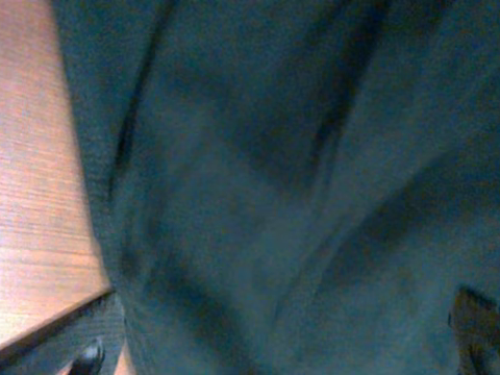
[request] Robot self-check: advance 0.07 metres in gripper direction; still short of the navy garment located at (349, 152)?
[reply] yes
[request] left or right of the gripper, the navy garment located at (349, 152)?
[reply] Confirmed: right.
